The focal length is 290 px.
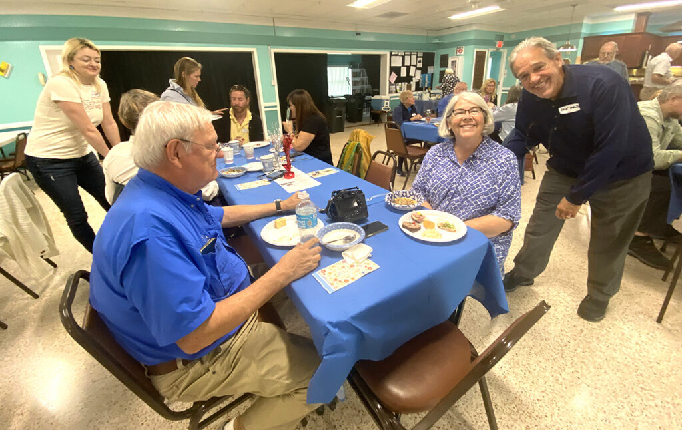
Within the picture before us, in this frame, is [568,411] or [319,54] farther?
[319,54]

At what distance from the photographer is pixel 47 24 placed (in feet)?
14.7

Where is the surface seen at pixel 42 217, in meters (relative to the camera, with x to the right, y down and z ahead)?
(-2.09, 0.02, 2.04)

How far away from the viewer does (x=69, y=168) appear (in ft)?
6.73

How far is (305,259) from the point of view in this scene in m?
1.04

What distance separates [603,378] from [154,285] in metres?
2.02

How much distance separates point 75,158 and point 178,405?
72.6 inches

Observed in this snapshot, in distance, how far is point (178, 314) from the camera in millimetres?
744

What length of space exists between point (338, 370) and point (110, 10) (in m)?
6.73

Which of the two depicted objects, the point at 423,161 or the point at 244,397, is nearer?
the point at 244,397

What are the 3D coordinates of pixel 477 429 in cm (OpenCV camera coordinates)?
(60, 93, 127)

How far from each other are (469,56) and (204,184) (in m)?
10.0

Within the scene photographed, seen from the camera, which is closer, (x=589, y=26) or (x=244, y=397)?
(x=244, y=397)

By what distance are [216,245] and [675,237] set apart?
3.44 m

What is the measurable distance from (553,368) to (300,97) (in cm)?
272

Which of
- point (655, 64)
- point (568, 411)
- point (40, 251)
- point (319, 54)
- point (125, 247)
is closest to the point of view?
point (125, 247)

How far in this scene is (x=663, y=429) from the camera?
48.8 inches

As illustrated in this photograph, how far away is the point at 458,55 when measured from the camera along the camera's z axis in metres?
8.91

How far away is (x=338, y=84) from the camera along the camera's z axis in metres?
10.4

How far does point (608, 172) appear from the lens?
142 cm

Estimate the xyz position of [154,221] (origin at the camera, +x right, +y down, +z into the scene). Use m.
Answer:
(-0.49, 0.02, 0.77)

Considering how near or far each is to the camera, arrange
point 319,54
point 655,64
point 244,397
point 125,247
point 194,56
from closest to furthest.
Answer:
point 125,247
point 244,397
point 655,64
point 194,56
point 319,54

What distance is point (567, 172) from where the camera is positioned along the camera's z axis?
5.67ft
